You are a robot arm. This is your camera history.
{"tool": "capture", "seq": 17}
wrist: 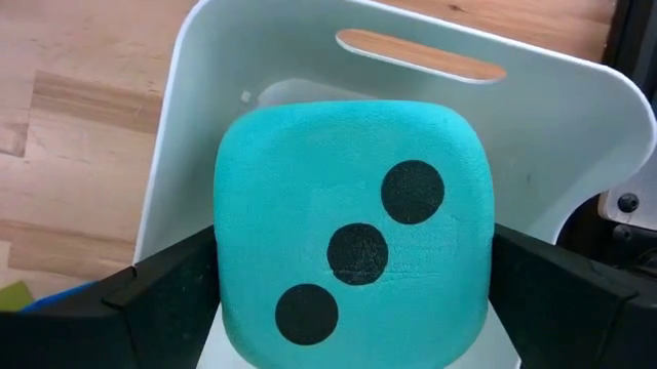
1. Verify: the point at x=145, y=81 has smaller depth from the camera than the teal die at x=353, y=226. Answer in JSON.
{"result": false}
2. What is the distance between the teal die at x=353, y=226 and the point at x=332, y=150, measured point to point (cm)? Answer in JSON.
{"result_cm": 2.1}
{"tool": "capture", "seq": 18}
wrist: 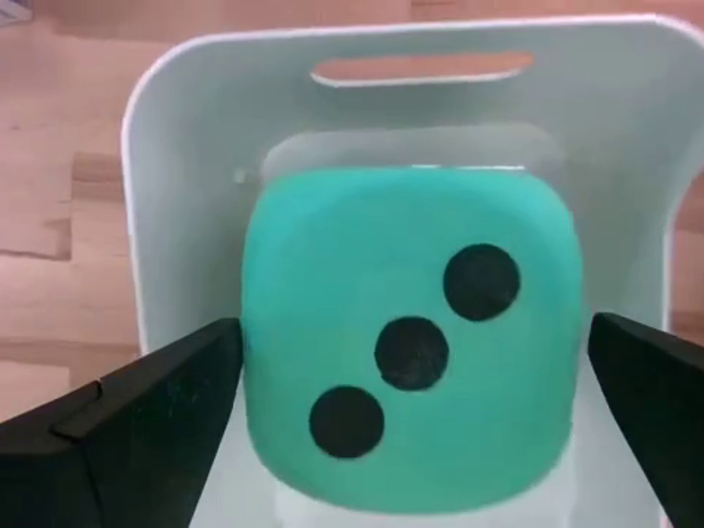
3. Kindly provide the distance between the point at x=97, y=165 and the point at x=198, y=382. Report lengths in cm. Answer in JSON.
{"result_cm": 14.5}
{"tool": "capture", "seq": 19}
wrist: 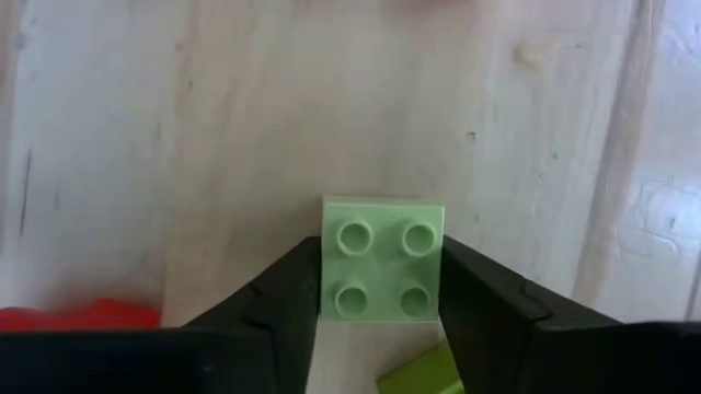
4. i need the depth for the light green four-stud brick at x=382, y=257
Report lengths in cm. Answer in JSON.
{"result_cm": 9.3}
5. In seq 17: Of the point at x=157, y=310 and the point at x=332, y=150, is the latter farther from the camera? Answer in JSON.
{"result": true}
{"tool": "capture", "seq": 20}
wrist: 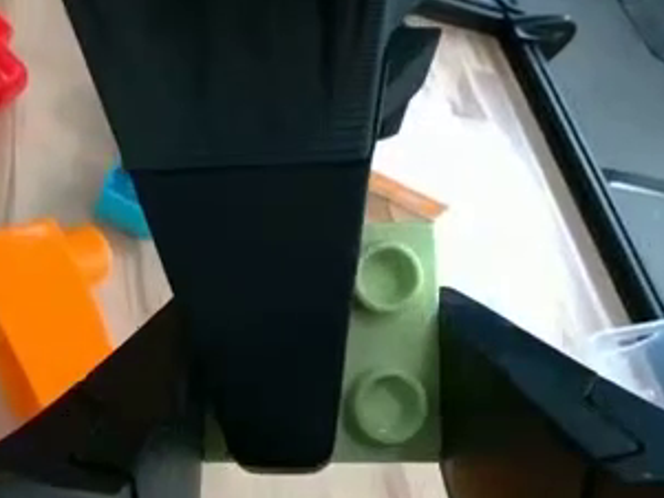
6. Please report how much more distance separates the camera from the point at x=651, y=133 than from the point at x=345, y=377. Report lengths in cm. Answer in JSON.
{"result_cm": 266.7}
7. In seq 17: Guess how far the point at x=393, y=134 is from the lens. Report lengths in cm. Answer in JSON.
{"result_cm": 8.7}
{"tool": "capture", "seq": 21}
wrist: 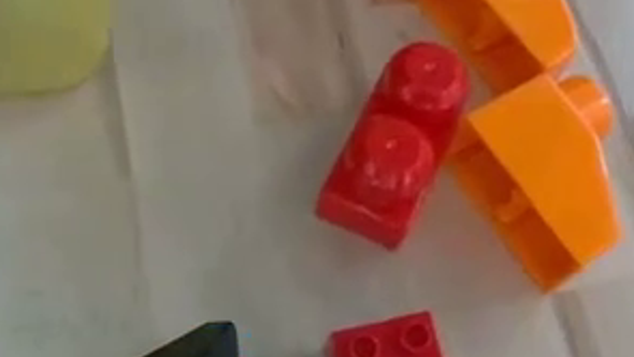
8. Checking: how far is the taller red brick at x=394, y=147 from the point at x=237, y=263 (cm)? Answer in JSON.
{"result_cm": 6.4}
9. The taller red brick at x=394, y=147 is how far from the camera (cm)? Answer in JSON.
{"result_cm": 21.5}
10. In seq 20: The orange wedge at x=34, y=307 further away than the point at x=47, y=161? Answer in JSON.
{"result": false}
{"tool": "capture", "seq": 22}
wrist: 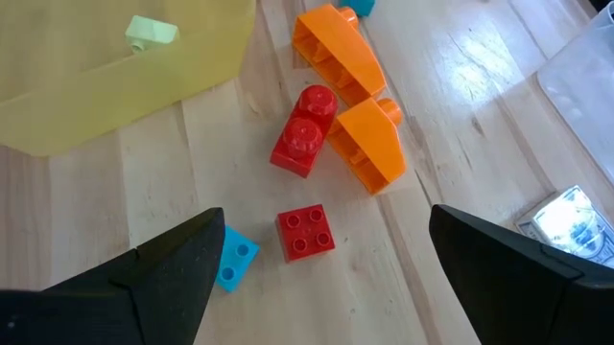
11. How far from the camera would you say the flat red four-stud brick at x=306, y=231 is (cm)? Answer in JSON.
{"result_cm": 20.7}
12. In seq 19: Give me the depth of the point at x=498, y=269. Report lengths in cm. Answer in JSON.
{"result_cm": 8.1}
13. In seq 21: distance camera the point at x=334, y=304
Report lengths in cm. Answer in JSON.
{"result_cm": 22.9}
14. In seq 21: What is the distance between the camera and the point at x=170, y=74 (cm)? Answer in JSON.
{"result_cm": 26.2}
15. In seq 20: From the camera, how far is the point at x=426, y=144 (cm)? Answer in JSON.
{"result_cm": 49.3}
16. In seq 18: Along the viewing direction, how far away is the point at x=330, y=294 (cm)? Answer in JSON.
{"result_cm": 9.2}
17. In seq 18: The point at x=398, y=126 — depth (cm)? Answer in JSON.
{"result_cm": 17.5}
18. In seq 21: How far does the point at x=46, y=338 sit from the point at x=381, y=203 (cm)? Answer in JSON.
{"result_cm": 10.8}
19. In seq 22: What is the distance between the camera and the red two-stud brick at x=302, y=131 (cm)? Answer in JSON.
{"result_cm": 21.5}
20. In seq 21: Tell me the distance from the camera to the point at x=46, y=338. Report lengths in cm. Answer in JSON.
{"result_cm": 21.8}
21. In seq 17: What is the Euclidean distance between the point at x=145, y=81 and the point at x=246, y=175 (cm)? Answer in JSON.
{"result_cm": 11.8}
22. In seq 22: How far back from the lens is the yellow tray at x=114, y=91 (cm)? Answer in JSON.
{"result_cm": 19.2}
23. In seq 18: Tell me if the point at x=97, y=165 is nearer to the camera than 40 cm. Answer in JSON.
{"result": true}
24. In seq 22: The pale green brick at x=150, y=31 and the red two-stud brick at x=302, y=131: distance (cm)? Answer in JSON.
{"result_cm": 13.4}
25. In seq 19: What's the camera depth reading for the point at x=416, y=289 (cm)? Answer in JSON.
{"result_cm": 9.5}
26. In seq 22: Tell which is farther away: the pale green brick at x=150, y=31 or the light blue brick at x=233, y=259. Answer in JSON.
{"result": "pale green brick"}
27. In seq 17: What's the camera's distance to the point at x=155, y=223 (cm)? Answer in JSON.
{"result_cm": 9.7}
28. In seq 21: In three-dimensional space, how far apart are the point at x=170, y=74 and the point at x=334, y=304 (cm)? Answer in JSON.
{"result_cm": 10.1}
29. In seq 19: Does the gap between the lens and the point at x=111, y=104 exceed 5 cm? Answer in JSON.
{"result": true}
